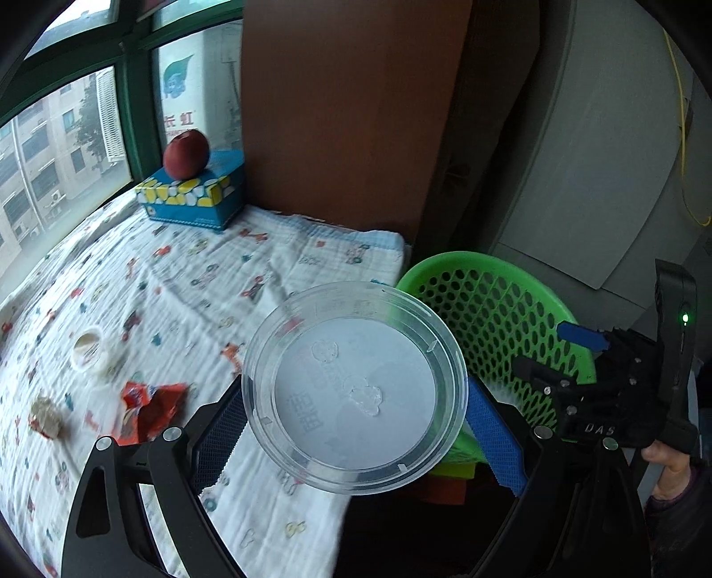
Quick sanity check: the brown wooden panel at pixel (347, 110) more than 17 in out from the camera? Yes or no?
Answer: no
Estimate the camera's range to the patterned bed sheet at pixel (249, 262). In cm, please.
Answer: I'd say 36.5 cm.
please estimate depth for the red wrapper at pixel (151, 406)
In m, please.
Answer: About 0.196 m from the camera.
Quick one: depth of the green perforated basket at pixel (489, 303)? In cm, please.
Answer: I'd estimate 37.2 cm.
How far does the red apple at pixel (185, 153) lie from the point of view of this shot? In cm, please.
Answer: Depth: 32.9 cm.
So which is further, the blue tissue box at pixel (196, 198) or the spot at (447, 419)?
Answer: The blue tissue box at pixel (196, 198) lies farther out.
